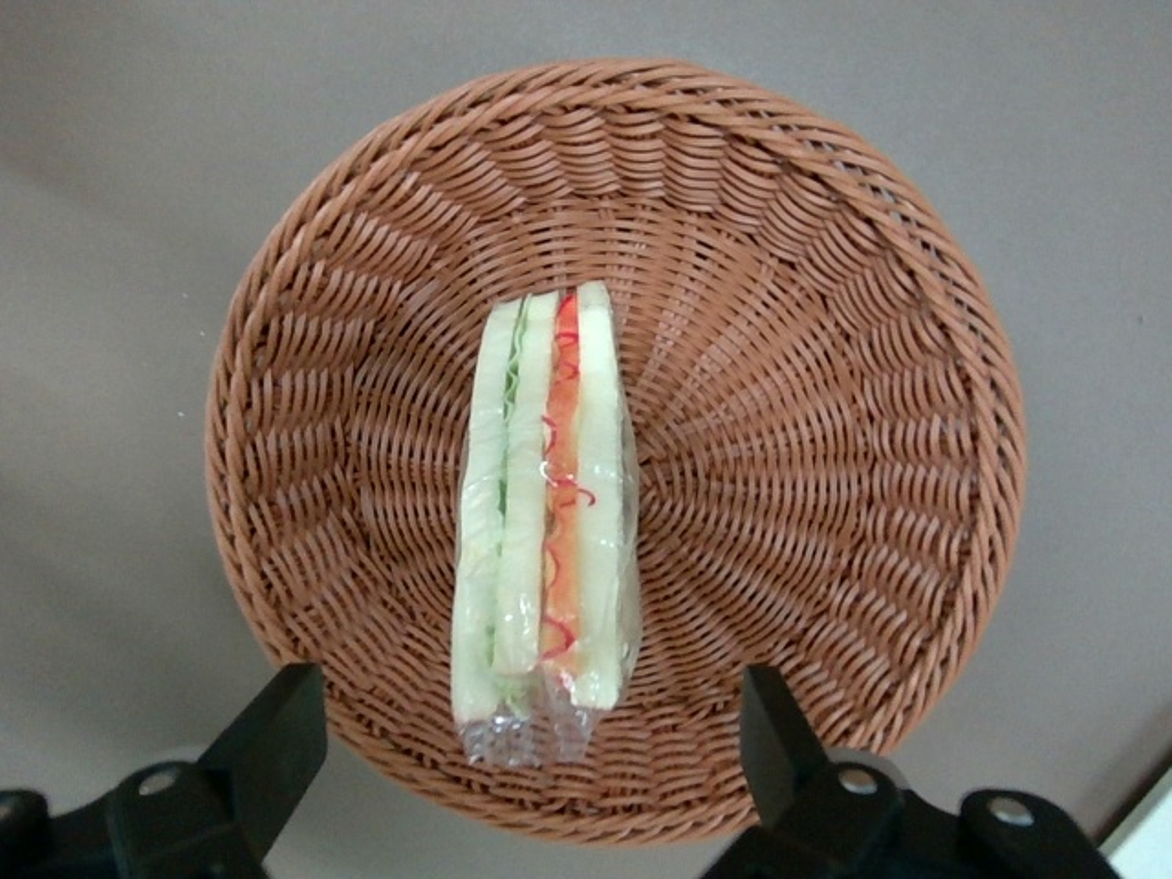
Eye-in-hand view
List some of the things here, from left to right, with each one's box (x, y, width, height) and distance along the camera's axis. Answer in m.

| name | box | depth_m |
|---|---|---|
| brown wicker basket | [207, 60, 817, 784] | 0.278 |
| wrapped sandwich | [450, 282, 191, 483] | 0.196 |

